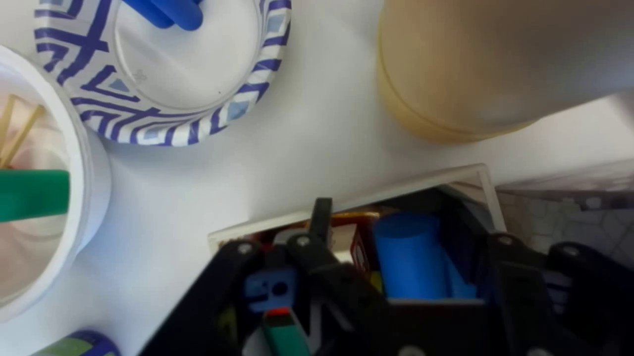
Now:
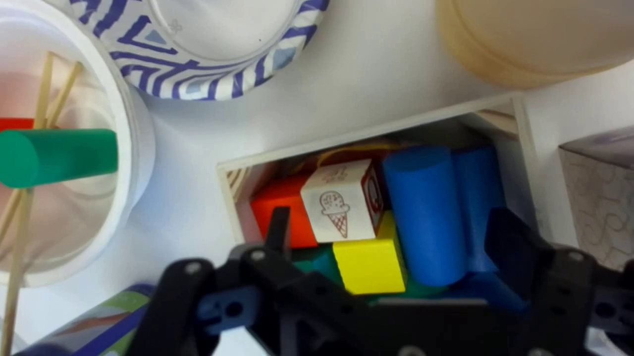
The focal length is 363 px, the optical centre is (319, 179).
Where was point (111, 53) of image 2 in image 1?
[72, 99]
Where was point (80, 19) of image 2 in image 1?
[45, 66]
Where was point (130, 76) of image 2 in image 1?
[89, 121]
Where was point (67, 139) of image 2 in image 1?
[19, 179]
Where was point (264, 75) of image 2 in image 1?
[219, 125]
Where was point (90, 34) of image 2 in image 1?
[52, 80]
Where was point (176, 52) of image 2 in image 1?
[138, 100]
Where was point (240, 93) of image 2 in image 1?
[196, 140]
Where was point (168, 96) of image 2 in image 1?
[126, 140]
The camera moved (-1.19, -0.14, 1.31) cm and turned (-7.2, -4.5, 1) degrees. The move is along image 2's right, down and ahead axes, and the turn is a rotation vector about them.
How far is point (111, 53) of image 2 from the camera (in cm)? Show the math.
Match in image 1: (72, 99)
Lens distortion: small
Corrected for the turn = (72, 99) rotated by (7.2, 4.5, -1) degrees = (102, 59)
Shift in x = 102 - 111 = -9 px, too small to triangulate
Depth ≈ 19.5 cm
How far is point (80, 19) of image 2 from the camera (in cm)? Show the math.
Match in image 1: (45, 66)
Lens distortion: small
Corrected for the turn = (45, 66) rotated by (7.2, 4.5, -1) degrees = (74, 26)
Shift in y = 26 - 19 = 7 px, too small to triangulate
Depth ≈ 19.5 cm
